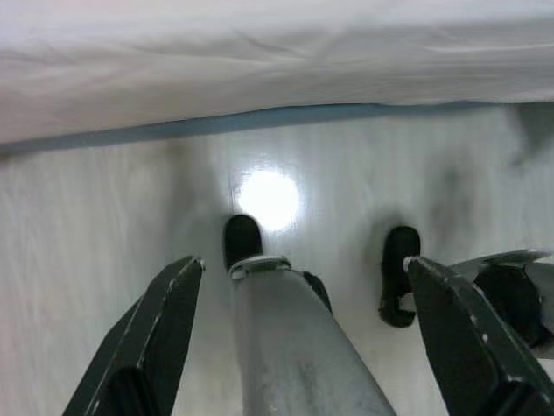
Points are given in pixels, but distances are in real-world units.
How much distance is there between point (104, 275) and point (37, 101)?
0.401 metres

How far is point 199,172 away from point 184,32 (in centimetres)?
40.1

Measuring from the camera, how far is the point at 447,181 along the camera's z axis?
67.8 centimetres

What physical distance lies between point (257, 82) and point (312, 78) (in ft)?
0.159

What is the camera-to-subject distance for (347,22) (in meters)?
0.246

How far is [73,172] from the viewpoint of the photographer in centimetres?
60.9

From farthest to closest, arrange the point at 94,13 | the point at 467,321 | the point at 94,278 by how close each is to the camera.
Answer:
the point at 94,278 → the point at 94,13 → the point at 467,321

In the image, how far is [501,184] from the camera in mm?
691

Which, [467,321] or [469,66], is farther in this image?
[469,66]

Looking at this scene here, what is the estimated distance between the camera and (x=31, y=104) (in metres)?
0.307

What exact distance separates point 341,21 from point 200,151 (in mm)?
423

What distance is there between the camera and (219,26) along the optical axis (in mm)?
240

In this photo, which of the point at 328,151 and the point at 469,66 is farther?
the point at 328,151

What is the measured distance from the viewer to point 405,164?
2.183 feet

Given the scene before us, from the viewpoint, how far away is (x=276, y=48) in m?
0.259

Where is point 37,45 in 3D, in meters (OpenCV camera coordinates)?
(-0.156, -0.105, 0.230)

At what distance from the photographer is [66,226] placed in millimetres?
616

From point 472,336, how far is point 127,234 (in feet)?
2.053

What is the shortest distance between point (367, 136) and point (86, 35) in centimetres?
51.4

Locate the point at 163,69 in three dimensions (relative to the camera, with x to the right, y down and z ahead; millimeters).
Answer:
(-86, -104, 266)

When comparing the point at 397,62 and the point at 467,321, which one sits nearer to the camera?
the point at 467,321

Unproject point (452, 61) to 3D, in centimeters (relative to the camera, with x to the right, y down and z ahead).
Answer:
(14.9, -12.5, 29.9)

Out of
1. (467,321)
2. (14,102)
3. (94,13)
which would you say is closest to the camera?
(467,321)
